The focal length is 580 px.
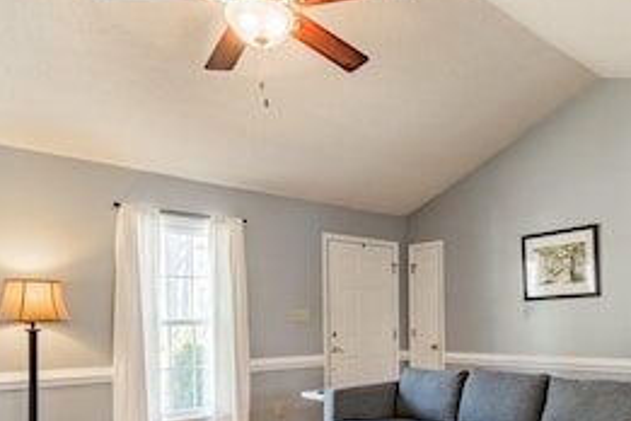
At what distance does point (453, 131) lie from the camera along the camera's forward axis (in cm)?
496

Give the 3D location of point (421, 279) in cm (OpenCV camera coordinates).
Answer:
(118, 76, 613)

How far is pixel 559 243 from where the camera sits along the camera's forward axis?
4.65 meters

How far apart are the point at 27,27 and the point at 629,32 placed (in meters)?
3.27

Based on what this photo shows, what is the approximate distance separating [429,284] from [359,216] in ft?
3.34

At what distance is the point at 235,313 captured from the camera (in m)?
5.06

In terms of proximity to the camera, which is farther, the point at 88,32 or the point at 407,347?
the point at 407,347

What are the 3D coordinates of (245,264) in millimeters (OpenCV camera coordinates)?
(-557, 518, 5276)

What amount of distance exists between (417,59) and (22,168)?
9.09 feet

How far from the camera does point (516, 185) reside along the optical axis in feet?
17.0

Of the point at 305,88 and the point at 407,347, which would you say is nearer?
the point at 305,88

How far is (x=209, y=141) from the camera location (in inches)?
185

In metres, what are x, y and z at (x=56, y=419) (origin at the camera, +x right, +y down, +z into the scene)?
(-1.79, 1.52, 4.31)

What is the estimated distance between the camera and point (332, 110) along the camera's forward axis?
4506 mm

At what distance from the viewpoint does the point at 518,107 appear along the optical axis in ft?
15.5

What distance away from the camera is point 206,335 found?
199 inches

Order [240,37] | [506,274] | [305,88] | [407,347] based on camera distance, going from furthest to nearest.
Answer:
[407,347]
[506,274]
[305,88]
[240,37]

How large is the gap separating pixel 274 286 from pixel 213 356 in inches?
34.0

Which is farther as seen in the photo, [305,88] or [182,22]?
[305,88]

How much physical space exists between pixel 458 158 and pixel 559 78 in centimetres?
122

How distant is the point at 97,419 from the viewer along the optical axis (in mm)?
4456

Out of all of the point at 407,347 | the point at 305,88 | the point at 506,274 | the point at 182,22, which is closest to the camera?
the point at 182,22

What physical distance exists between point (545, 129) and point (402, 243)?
2.05m
